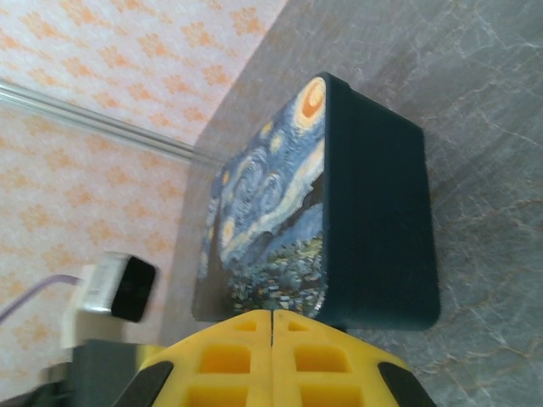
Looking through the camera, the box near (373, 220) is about fifteen centimetres away.
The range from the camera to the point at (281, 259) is sixteen centimetres.
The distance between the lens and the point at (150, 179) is eighty-four centimetres.
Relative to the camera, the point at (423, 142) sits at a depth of twenty centimetres.
